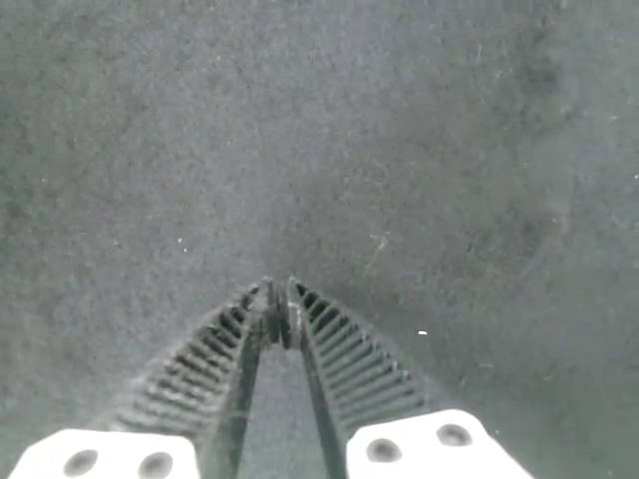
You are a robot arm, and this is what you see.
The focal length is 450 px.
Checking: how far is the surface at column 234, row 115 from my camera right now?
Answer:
About 13.3 centimeters.
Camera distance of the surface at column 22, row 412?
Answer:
About 13.1 centimeters.
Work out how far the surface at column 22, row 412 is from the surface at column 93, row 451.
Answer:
About 7.8 centimeters.
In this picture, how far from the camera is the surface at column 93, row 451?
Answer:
About 7.2 centimeters.
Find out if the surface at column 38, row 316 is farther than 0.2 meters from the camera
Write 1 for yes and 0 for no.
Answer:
0
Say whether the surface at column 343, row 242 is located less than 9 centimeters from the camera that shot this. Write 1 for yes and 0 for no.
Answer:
0
